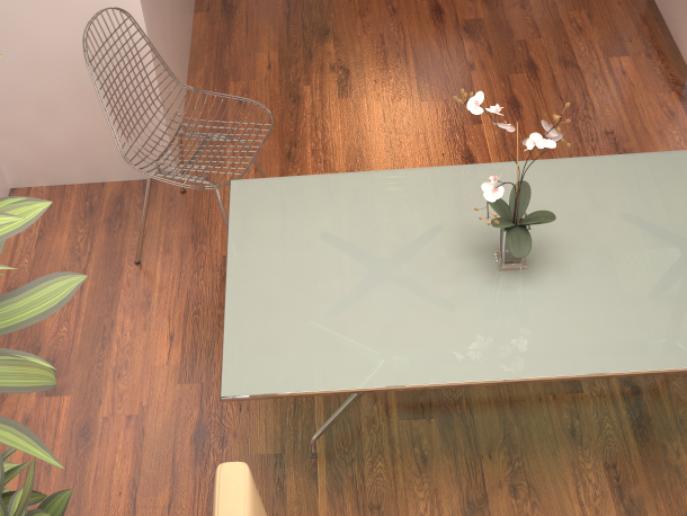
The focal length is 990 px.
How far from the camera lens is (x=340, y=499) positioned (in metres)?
3.04

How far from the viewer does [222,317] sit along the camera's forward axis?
3.65 m

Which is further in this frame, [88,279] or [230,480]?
[88,279]

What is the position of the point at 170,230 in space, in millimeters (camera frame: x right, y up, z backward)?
(-695, 108, -4025)

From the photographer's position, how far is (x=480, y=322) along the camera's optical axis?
110 inches

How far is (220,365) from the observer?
137 inches

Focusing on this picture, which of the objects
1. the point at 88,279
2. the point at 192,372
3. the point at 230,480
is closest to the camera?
the point at 230,480

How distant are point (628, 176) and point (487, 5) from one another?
7.22 feet

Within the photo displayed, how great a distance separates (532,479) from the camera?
3063 mm

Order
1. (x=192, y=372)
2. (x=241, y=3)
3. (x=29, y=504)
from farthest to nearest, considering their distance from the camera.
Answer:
(x=241, y=3) → (x=192, y=372) → (x=29, y=504)

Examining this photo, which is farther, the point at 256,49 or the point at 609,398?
the point at 256,49

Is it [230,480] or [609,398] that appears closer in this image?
[230,480]

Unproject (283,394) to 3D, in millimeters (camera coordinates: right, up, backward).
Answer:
(-162, -366, -2640)

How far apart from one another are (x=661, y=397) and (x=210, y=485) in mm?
1515

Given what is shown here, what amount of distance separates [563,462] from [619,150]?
5.46 feet

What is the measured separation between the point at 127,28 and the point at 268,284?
4.01ft

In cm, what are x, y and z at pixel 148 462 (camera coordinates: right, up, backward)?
(-64, -66, -317)

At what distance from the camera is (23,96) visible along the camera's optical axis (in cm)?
399

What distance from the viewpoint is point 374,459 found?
315 centimetres

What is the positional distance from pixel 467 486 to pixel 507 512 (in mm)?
149

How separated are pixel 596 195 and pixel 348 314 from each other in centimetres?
92

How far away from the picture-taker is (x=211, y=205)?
4131 mm

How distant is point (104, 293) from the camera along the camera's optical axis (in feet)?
12.4
